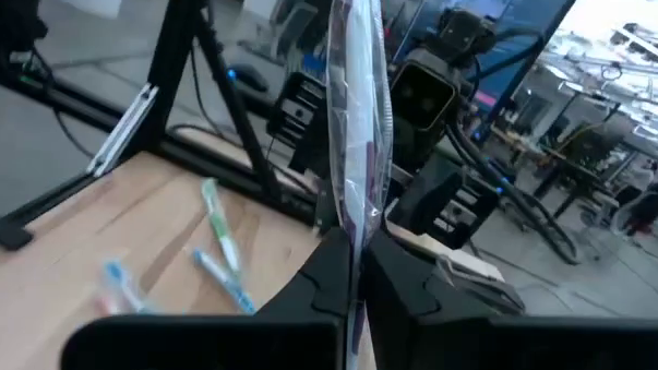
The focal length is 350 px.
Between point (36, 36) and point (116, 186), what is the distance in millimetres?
295

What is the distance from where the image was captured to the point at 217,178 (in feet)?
1.91

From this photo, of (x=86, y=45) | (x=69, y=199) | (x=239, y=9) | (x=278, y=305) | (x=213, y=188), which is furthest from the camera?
(x=239, y=9)

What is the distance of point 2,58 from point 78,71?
2.38 metres

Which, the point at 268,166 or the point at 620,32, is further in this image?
the point at 620,32

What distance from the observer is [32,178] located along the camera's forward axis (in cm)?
150.4

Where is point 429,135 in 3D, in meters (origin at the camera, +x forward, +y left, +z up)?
(0.273, -0.077, 0.038)

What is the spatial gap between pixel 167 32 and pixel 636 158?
17.634 ft

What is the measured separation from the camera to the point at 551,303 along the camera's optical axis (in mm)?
3075

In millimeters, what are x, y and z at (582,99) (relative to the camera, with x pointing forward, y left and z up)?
(4222, -2994, 1009)

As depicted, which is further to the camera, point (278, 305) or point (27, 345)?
point (27, 345)

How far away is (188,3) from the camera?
467 mm

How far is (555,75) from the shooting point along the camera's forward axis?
4.20 meters

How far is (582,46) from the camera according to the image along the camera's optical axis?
13.339 feet

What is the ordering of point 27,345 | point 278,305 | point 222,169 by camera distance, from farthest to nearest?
point 222,169 > point 27,345 > point 278,305

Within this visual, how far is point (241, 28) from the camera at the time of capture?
12.338 ft

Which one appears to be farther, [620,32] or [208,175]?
[620,32]

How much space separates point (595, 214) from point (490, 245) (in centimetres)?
202.7

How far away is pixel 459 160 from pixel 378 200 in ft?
0.63

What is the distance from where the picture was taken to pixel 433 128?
0.27m

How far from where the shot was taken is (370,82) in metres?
0.10

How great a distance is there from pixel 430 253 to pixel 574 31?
463.7 cm

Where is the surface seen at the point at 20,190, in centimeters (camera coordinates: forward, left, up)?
(142.4, 127.6, -2.2)
